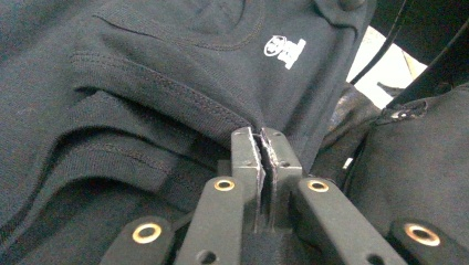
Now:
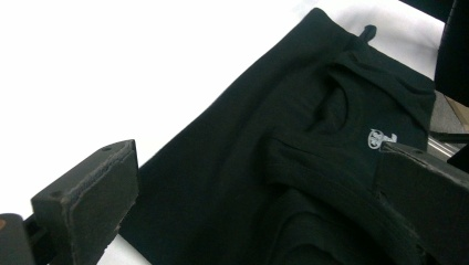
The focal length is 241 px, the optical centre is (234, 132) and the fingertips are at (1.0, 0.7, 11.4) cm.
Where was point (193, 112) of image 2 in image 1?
out of view
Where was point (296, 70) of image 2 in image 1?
out of view
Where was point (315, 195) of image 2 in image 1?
[142, 104]
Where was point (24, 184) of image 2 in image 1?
out of view
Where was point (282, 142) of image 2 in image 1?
[107, 22]
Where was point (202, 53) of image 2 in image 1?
out of view
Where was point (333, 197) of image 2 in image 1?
[171, 106]
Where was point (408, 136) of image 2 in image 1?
[320, 41]
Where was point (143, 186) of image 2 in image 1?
out of view
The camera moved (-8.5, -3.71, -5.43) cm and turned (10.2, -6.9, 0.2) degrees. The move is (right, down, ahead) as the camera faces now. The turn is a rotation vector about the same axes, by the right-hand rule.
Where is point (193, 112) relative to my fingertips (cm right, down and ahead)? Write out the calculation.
In image 1: out of view, so can't triangulate
Depth ≈ 21.5 cm
Right of the camera = (x - centre x) × depth / focal length = (193 - 234) × 21.5 / 241 = -3.7 cm
Down from the camera = (y - centre y) × depth / focal length = (112 - 132) × 21.5 / 241 = -1.8 cm
From the fingertips = (right, down, depth) - fingertips = (-3.7, -1.8, 21.5) - (1.0, 0.7, 11.4) = (-4.7, -2.5, 10.1) cm
If I closed now, would that point be between the fingertips? no
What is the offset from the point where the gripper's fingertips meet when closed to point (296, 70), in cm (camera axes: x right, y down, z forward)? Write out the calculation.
In image 1: out of view, so can't triangulate
Depth ≈ 27.2 cm
Right of the camera = (x - centre x) × depth / focal length = (296 - 234) × 27.2 / 241 = 7.0 cm
Down from the camera = (y - centre y) × depth / focal length = (70 - 132) × 27.2 / 241 = -7.0 cm
From the fingertips = (right, down, depth) - fingertips = (7.0, -7.0, 27.2) - (1.0, 0.7, 11.4) = (6.0, -7.7, 15.8) cm
If I closed now, would that point be between the fingertips? no
